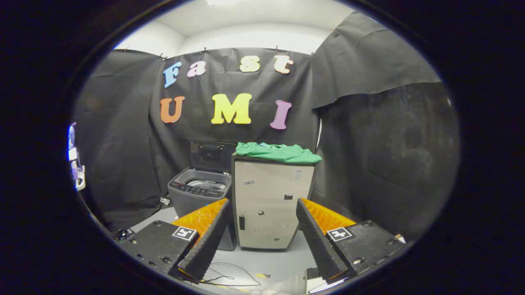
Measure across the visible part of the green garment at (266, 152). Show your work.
True span: about 37.5 cm
Edges: (235, 151), (318, 155)
Span in pixels = sqrt((318 - 235)^2 + (155 - 151)^2) = 83 px
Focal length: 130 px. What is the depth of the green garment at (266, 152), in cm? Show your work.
Depth = focal length * true span / span in pixels = 130 * 37.5 / 83 = 58.7 cm
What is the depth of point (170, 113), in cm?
100.8
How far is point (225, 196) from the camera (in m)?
0.587
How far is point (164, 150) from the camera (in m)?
1.073
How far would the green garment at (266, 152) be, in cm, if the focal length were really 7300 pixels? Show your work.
Depth = focal length * true span / span in pixels = 7300 * 37.5 / 83 = 3298.2 cm
